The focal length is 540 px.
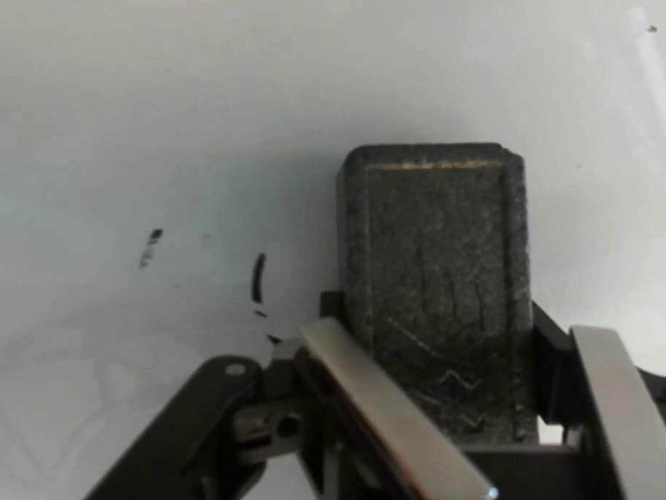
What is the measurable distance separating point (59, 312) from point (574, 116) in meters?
0.179

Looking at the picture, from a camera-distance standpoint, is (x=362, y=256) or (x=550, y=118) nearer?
(x=362, y=256)

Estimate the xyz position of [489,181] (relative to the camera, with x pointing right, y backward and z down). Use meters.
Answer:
(0.041, -0.141, -0.018)

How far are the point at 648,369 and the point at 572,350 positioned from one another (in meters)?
0.070

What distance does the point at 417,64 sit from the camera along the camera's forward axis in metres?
0.179

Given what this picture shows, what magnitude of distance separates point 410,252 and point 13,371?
0.125m

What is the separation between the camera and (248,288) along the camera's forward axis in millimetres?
170

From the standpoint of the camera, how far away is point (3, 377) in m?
0.163

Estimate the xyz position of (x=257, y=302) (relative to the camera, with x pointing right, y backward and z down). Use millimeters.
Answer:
(-24, -170, 17)

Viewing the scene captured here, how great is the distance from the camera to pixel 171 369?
16.7 cm

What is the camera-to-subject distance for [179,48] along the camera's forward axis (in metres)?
0.172

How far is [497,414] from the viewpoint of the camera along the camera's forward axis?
136mm

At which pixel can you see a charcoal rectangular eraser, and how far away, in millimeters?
(444, 225), 140 millimeters

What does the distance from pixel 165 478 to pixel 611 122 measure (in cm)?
17.6

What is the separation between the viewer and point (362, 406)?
9.3 centimetres

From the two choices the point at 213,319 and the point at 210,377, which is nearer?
the point at 210,377

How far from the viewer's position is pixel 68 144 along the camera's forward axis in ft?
0.547

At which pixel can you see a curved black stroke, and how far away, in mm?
(257,278), 170 mm

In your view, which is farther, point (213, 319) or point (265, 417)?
point (213, 319)
